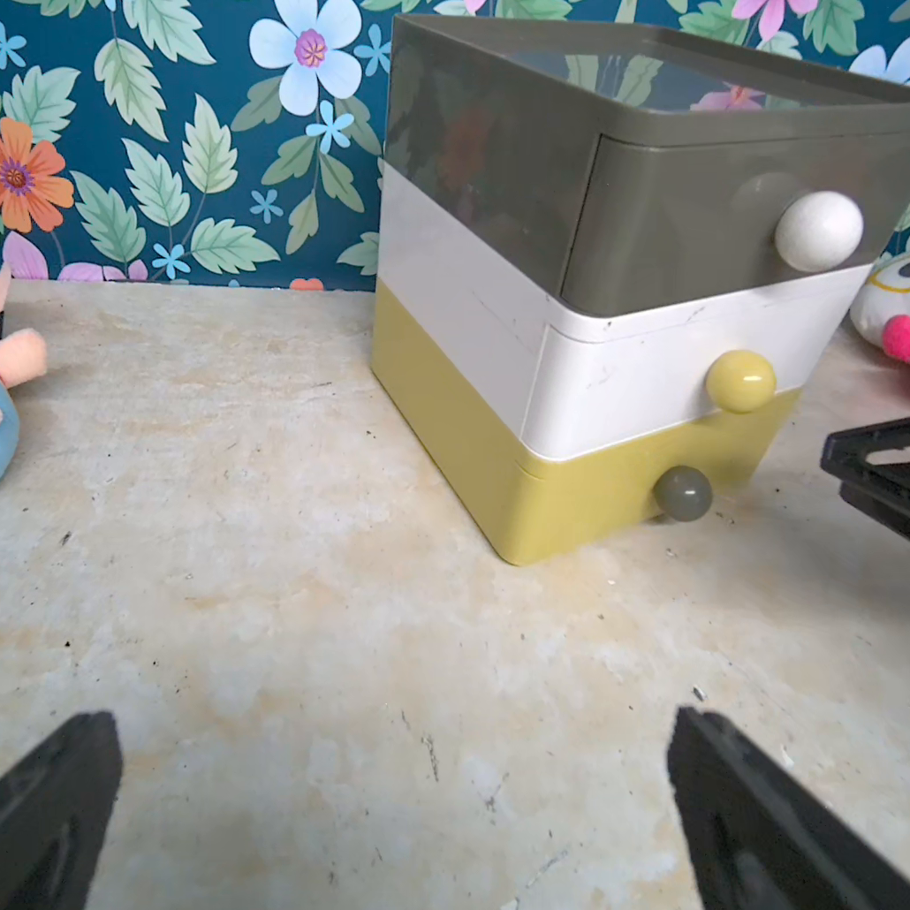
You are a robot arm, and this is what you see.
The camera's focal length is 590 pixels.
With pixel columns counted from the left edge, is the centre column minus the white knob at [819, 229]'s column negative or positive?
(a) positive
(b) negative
(b) negative
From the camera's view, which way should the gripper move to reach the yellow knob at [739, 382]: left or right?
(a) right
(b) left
(a) right
